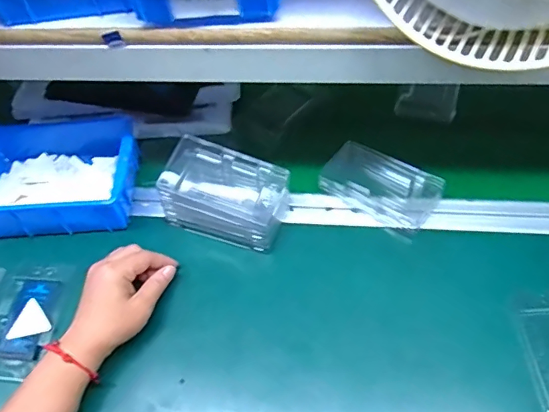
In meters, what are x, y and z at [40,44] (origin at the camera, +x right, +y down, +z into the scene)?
(-0.213, -0.147, 0.433)

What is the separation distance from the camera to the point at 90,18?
0.41m

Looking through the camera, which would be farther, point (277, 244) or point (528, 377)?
point (277, 244)

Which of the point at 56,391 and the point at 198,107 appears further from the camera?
the point at 198,107

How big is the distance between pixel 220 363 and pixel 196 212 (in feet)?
0.54

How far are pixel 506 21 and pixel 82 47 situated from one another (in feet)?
1.15

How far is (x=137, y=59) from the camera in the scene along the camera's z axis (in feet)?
1.42

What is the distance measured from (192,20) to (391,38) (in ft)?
0.54

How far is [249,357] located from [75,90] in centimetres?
46.3

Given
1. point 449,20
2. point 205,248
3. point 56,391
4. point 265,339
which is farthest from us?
point 205,248

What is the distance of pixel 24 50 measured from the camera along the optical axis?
17.05 inches

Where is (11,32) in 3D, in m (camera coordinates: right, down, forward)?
(-0.235, -0.155, 0.424)

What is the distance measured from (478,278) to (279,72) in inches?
11.52

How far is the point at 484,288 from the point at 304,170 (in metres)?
0.26

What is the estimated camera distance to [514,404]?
0.43 meters

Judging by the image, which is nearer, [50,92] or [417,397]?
[417,397]

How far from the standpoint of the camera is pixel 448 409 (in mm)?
437

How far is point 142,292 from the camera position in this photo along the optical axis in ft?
1.57

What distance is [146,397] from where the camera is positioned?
457 millimetres

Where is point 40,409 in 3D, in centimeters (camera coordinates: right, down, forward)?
(-20.2, 17.6, 40.9)

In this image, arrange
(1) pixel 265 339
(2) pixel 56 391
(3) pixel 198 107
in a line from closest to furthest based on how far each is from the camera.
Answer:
(2) pixel 56 391 → (1) pixel 265 339 → (3) pixel 198 107

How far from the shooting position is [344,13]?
539mm

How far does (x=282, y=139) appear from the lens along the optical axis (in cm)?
63.1
